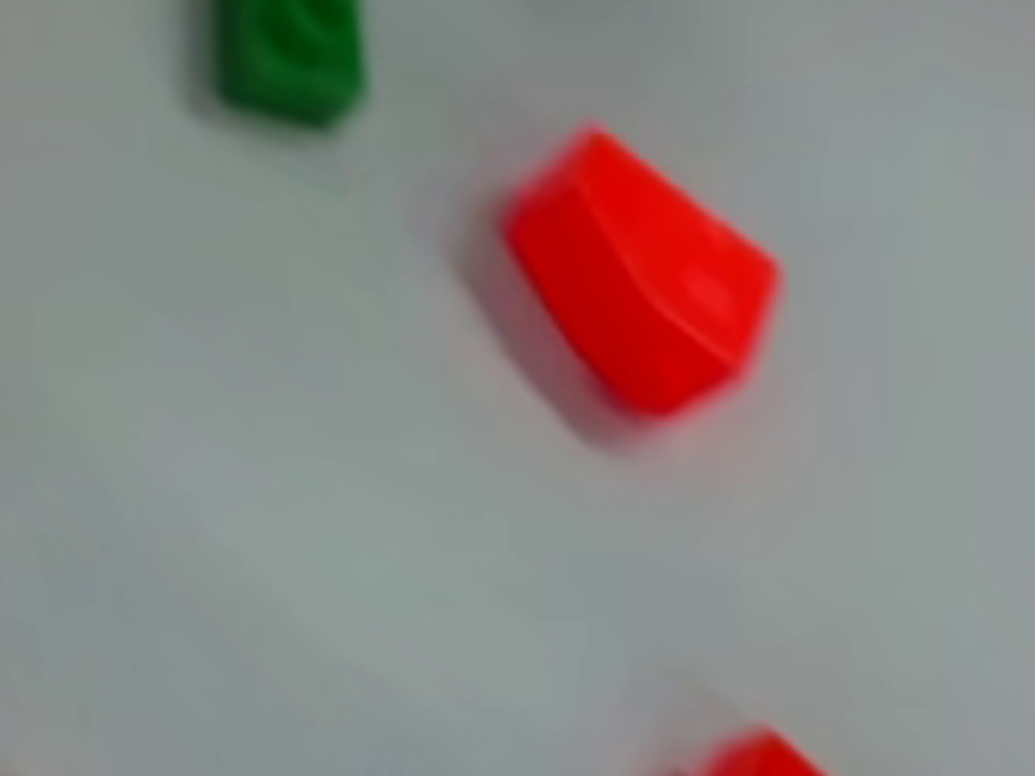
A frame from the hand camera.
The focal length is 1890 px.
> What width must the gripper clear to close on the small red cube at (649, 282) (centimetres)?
Approximately 2.3 cm.
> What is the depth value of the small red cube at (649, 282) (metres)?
Looks like 0.232 m.
